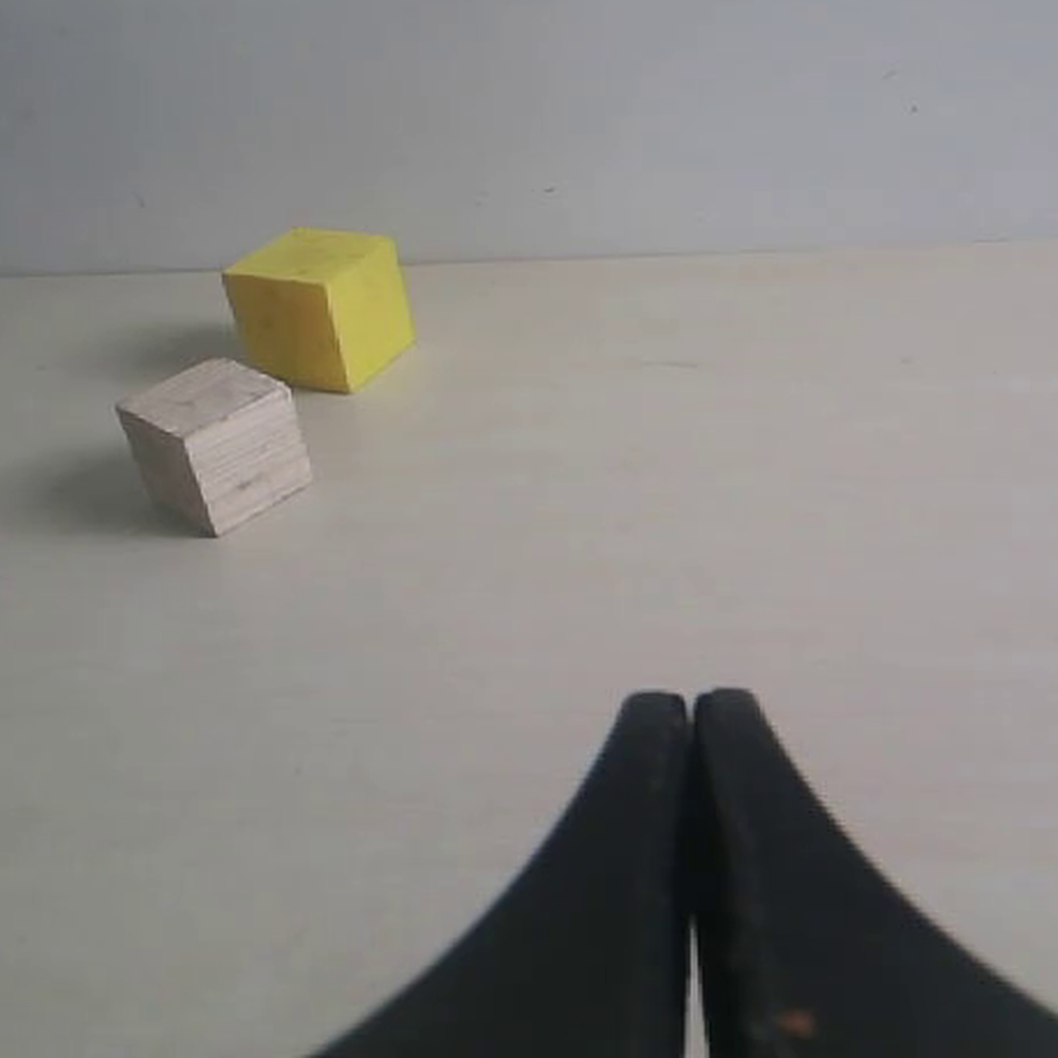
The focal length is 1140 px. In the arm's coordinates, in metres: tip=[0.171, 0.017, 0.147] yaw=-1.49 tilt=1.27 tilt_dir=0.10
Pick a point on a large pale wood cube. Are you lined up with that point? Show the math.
Large pale wood cube: at (213, 433)
Going straight down, the gripper lands: below the image
Error right in the image ≈ -0.190 m
Error up in the image ≈ 0.295 m
Image right, in the arm's axes = (cos(yaw), sin(yaw)) = (cos(-1.49), sin(-1.49)) = (0.081, -0.997)
Image up, in the arm's axes = (-sin(yaw), cos(yaw)) = (0.997, 0.081)
Move = error right × image right + error up × image up = -0.190 × (0.081, -0.997) + 0.295 × (0.997, 0.081) = (0.279, 0.213) m
Goal = tip + move = (0.171, 0.017) + (0.279, 0.213) = (0.450, 0.230) m
Length of the move = √(0.279² + 0.213²) = 0.351 m
Lined up (within 0.02 m)? 0.351 ≥ 0.02, so no
